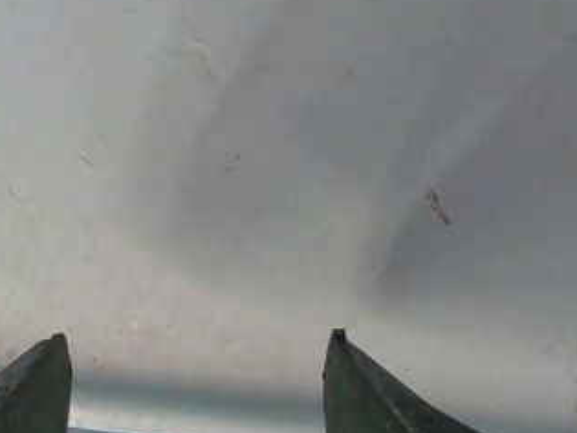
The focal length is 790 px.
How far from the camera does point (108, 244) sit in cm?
16.8

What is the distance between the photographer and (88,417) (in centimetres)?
17.8

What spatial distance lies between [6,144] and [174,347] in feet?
0.187

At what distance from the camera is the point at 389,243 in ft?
0.522

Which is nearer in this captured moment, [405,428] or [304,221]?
[405,428]

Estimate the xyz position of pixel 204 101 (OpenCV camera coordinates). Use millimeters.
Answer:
(-17, -23, 158)

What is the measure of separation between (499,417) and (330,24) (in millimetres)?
85

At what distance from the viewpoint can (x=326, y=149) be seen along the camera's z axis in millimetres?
157

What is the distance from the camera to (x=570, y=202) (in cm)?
15.3

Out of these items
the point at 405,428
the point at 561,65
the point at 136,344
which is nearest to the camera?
the point at 405,428

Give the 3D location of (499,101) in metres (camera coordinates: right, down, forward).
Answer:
(0.038, -0.021, 0.150)

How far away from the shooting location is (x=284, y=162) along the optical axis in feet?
0.520

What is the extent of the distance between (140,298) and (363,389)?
0.068 metres

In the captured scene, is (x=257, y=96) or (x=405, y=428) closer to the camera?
(x=405, y=428)

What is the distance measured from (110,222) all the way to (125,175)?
1.1 cm

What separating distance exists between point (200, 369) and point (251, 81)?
6.3cm

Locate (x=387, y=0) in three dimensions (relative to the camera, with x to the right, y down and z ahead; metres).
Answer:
(0.017, -0.039, 0.149)

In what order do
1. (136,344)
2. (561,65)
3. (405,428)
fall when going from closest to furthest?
(405,428)
(561,65)
(136,344)

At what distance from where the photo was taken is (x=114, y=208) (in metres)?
0.166

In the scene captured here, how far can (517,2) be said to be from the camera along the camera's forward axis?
146 millimetres

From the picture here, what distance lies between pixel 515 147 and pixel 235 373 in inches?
2.87

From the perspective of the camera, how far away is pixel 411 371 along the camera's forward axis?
16.4 cm

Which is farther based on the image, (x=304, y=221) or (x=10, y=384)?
(x=304, y=221)
